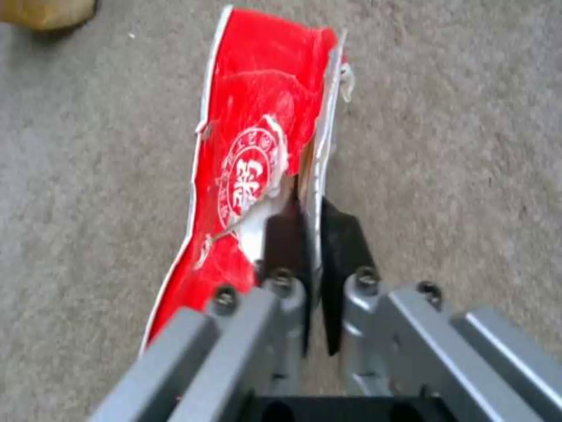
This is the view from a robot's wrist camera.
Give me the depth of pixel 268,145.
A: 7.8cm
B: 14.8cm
B
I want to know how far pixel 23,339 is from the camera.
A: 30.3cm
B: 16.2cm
B
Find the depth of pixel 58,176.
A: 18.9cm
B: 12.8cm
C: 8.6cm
A
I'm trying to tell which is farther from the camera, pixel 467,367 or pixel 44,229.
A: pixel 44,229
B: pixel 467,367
A
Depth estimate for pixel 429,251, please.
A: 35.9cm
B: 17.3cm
B
